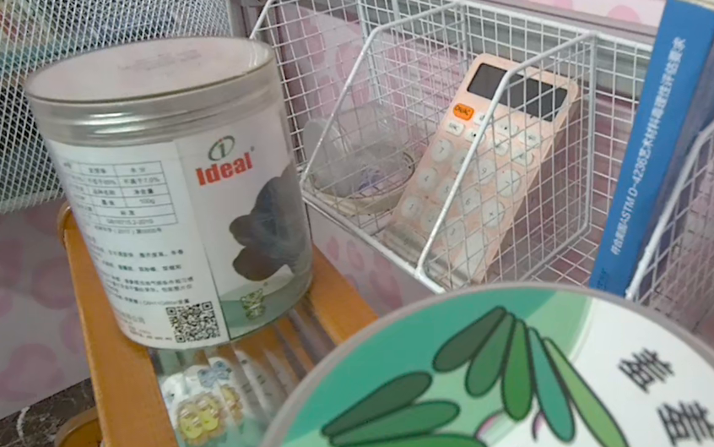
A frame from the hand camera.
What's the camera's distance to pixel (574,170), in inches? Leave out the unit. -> 13.0
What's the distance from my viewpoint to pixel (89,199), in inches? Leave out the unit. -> 9.3
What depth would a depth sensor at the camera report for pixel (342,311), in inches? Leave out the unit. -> 10.7
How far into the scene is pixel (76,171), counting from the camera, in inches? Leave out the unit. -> 9.1
